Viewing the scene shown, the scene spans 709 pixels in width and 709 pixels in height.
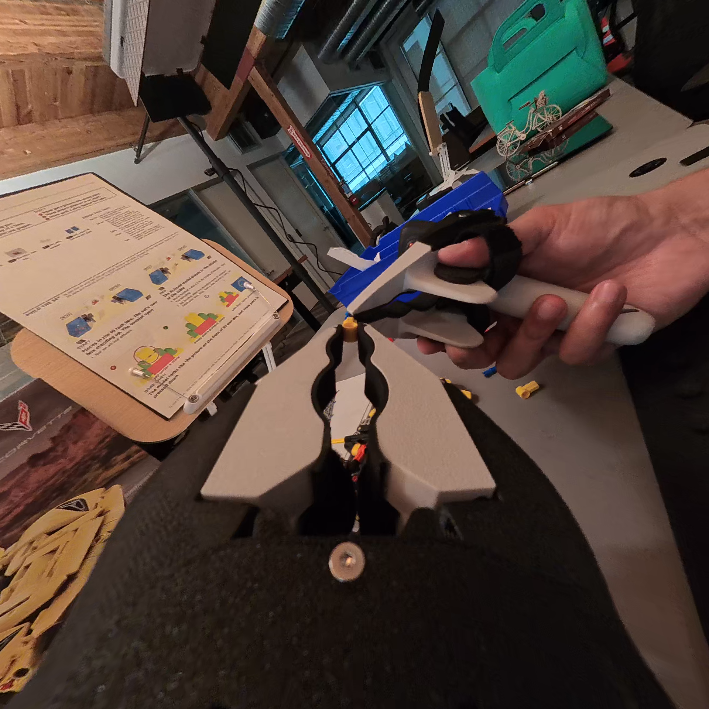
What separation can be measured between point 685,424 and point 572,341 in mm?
62

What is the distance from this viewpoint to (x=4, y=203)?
0.461m

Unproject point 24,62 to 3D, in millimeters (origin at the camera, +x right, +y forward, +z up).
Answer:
(-2419, 2178, 2140)

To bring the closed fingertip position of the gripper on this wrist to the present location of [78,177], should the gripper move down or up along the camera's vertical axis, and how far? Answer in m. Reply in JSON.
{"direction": "up", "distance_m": 0.306}

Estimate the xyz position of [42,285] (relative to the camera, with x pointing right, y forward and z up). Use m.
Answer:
(-0.434, 0.414, 0.096)

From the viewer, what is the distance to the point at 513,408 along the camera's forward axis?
0.238 meters

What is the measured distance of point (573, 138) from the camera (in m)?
0.675

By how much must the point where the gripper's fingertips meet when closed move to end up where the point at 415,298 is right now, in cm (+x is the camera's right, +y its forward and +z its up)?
(4.2, 5.3, 2.4)

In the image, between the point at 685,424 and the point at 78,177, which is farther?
the point at 78,177

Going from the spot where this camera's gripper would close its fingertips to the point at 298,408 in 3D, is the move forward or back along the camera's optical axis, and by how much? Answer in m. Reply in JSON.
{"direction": "back", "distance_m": 0.067}

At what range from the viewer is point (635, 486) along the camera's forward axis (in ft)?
0.510

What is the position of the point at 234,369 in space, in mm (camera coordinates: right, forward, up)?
(-183, 455, -22)

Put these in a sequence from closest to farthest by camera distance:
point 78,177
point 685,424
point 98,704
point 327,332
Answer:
point 98,704 < point 327,332 < point 685,424 < point 78,177

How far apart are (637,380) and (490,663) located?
0.692ft

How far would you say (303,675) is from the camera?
0.127 ft

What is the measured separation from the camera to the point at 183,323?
0.464 metres

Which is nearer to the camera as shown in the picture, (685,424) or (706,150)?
(685,424)

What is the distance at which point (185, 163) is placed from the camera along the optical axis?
4.123 m

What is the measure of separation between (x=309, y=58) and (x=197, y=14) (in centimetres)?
553.9

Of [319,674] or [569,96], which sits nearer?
[319,674]

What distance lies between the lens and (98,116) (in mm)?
3465

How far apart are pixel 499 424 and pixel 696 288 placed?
5.41 inches

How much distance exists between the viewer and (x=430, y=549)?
0.168 ft

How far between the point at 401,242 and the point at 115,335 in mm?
411

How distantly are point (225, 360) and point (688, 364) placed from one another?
19.03 inches

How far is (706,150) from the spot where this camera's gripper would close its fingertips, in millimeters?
480

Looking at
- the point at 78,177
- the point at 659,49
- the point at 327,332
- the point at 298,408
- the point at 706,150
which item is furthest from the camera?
the point at 659,49
